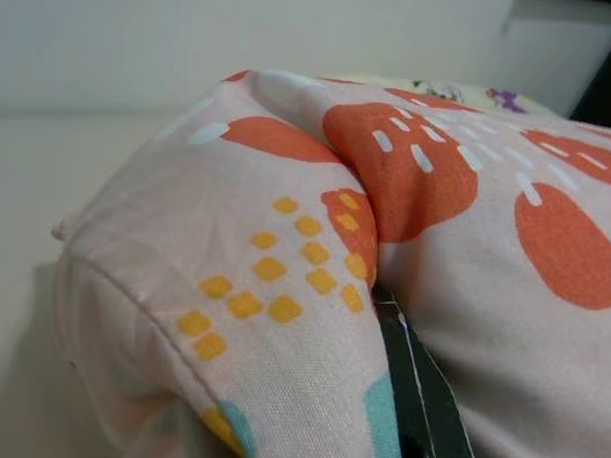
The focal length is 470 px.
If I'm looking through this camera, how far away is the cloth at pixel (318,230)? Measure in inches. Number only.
3.4

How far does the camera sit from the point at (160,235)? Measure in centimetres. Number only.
8.6

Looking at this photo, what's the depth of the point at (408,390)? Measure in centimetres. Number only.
7.4

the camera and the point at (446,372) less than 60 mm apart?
no

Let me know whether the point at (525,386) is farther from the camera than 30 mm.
yes

